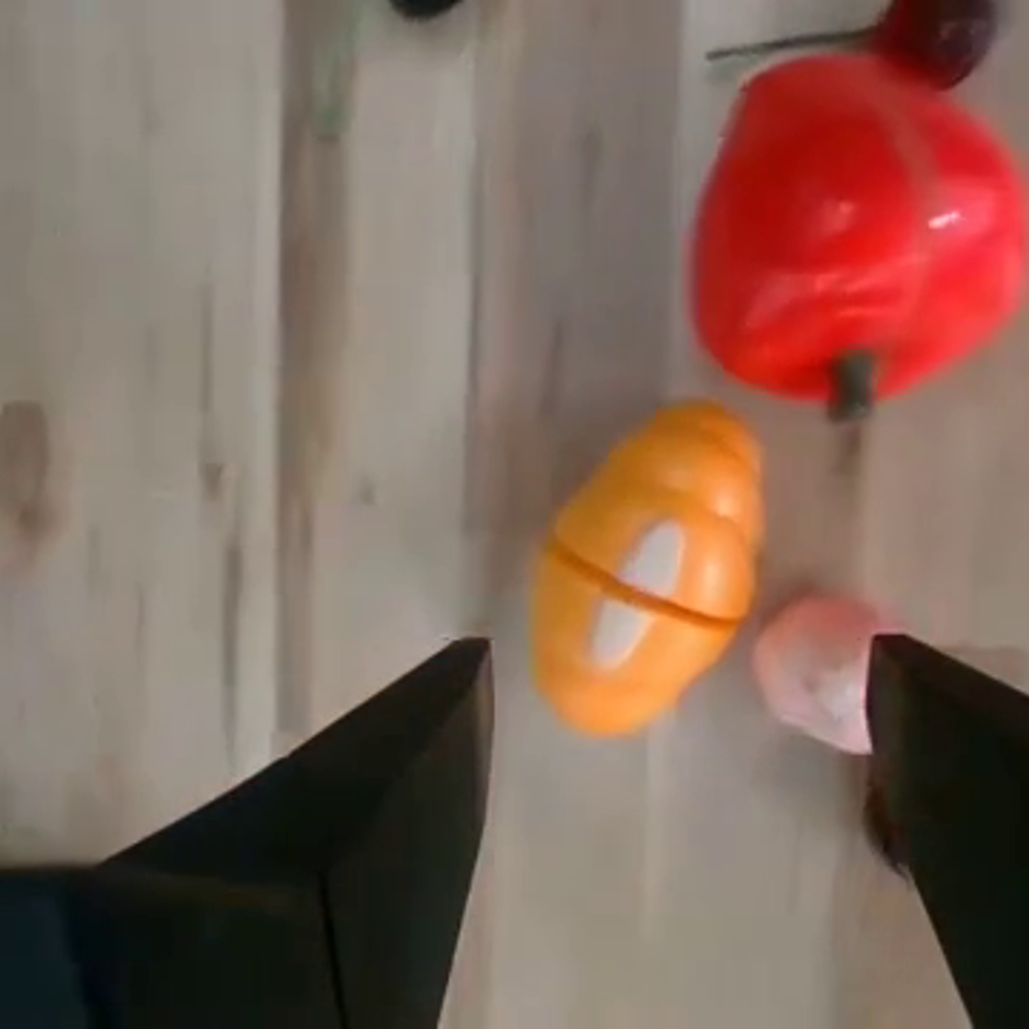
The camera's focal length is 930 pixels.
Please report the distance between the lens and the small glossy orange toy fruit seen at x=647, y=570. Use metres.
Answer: 0.171m
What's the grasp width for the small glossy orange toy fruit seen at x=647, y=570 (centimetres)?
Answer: 4.0cm
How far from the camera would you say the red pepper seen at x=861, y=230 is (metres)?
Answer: 0.144m
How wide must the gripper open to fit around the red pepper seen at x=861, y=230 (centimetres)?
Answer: 5.6cm
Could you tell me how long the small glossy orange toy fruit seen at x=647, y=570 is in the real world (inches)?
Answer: 2.5in
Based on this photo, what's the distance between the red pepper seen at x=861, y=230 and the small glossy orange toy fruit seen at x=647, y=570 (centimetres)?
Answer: 6.9cm
